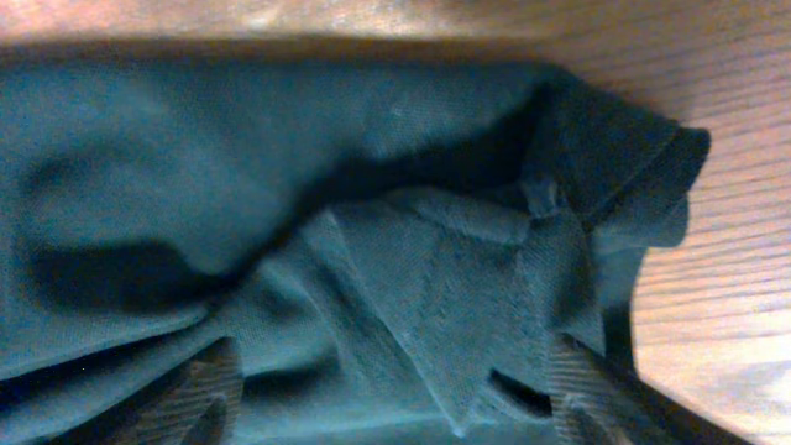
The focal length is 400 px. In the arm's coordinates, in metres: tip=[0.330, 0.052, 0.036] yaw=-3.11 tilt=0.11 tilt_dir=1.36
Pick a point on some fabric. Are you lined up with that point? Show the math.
Fabric: pixel (386, 220)
Going straight down, the gripper lands at: (395, 270)
Offset right in the picture ≈ -0.003 m
Offset up in the picture ≈ 0.015 m
Picture right, in the arm's axes = (cos(yaw), sin(yaw)) = (cos(-3.11), sin(-3.11)) = (-1.000, -0.032)
Picture up, in the arm's axes = (-sin(yaw), cos(yaw)) = (0.032, -1.000)
Move = offset right × picture right + offset up × picture up = -0.003 × (-1.000, -0.032) + 0.015 × (0.032, -1.000) = (0.003, -0.015) m
Target = tip + move = (0.330, 0.052) + (0.003, -0.015) = (0.333, 0.037) m
Distance to move = √(0.003² + (-0.015)²) = 0.015 m
Lined up (within 0.02 m)? 0.015 < 0.02, so yes
